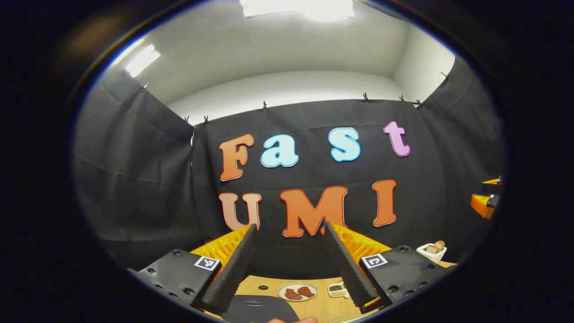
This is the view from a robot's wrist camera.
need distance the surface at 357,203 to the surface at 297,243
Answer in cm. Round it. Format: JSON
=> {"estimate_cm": 40}
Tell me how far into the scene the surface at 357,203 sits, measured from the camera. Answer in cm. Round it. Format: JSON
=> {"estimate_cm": 69}
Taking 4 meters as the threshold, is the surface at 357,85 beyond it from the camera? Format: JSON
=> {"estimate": false}
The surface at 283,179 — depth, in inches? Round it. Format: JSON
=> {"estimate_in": 31}
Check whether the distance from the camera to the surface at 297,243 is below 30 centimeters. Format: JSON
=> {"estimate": false}
